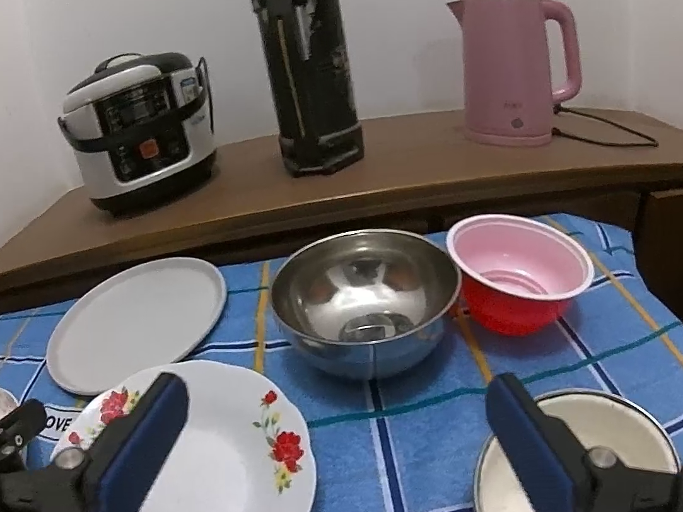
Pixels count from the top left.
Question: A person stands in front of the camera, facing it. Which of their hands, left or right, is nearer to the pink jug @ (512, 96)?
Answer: left

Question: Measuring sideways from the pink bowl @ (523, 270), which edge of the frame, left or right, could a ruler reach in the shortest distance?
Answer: right

